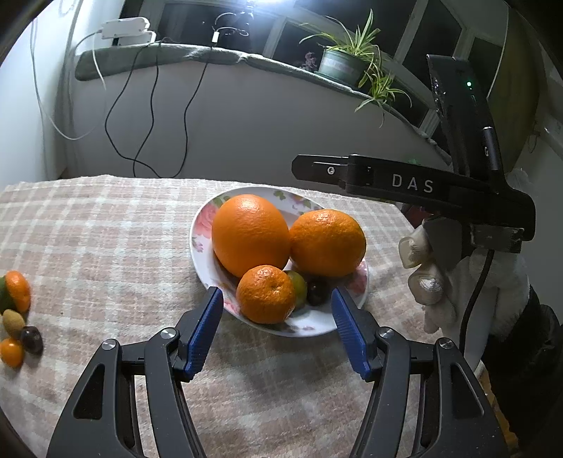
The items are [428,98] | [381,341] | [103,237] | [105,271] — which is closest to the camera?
[381,341]

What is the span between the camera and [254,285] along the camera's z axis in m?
0.129

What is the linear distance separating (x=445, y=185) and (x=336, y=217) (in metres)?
0.102

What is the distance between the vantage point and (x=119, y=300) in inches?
5.32

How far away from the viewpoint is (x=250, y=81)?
430 mm

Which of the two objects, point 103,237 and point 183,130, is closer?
point 103,237

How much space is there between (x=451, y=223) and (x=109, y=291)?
26.8cm

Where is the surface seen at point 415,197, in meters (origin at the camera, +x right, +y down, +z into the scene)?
(0.063, -0.015, 0.088)

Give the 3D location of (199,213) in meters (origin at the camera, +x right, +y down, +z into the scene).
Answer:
(-0.076, -0.015, 0.191)

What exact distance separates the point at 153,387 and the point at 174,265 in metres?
0.150

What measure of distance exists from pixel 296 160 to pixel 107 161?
0.547 meters

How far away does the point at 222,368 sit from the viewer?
0.131m

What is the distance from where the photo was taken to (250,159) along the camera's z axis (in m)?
0.591

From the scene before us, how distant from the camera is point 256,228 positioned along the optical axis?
0.513 ft

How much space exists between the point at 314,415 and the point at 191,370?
0.392 feet

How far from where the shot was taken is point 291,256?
18.9 centimetres

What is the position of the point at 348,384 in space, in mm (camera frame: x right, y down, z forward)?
(58, 131, 144)

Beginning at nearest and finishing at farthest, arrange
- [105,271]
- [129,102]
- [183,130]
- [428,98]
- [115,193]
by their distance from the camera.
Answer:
[105,271]
[115,193]
[129,102]
[183,130]
[428,98]

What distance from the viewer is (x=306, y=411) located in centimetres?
11.8

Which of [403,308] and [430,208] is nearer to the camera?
[430,208]

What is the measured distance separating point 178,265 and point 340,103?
0.593 metres

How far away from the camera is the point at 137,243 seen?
0.181 metres

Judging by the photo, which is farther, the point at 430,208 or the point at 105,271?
the point at 105,271
